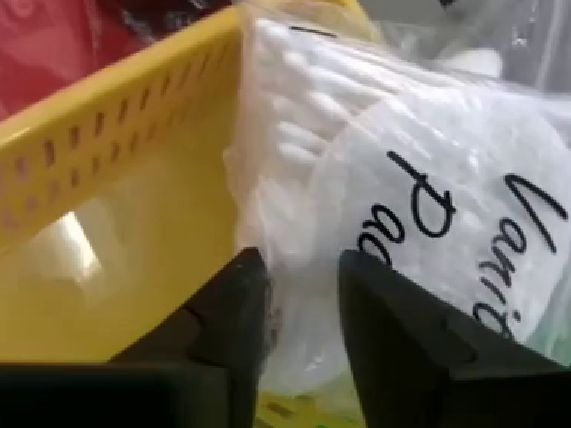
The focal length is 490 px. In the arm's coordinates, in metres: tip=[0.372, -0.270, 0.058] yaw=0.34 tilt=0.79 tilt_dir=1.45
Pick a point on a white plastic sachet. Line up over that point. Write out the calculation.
White plastic sachet: at (404, 162)
Where the gripper would land: (303, 265)
Gap right in the image ≈ 0.013 m
Gap up in the image ≈ 0.019 m
Image right, in the arm's axes = (cos(yaw), sin(yaw)) = (cos(0.34), sin(0.34)) = (0.943, 0.333)
Image up, in the arm's axes = (-sin(yaw), cos(yaw)) = (-0.333, 0.943)
Move = gap right * image right + gap up * image up = 0.013 * (0.943, 0.333) + 0.019 * (-0.333, 0.943) = (0.006, 0.022) m
Goal = tip + move = (0.372, -0.270) + (0.006, 0.022) = (0.378, -0.248) m
Length of the move = sqrt(0.006^2 + 0.022^2) = 0.023 m
Lined up to begin with (within 0.02 m)? 0.023 >= 0.02, so no
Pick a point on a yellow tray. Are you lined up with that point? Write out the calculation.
Yellow tray: at (17, 255)
Where the gripper would land: (303, 265)
Gap right in the image ≈ -0.060 m
Gap up in the image ≈ 0.007 m
Image right, in the arm's axes = (cos(yaw), sin(yaw)) = (cos(0.34), sin(0.34)) = (0.943, 0.333)
Image up, in the arm's axes = (-sin(yaw), cos(yaw)) = (-0.333, 0.943)
Move = gap right * image right + gap up * image up = -0.060 * (0.943, 0.333) + 0.007 * (-0.333, 0.943) = (-0.059, -0.013) m
Goal = tip + move = (0.372, -0.270) + (-0.059, -0.013) = (0.313, -0.283) m
Length of the move = sqrt((-0.059)^2 + (-0.013)^2) = 0.060 m
Lined up (within 0.02 m)? 0.060 >= 0.02, so no
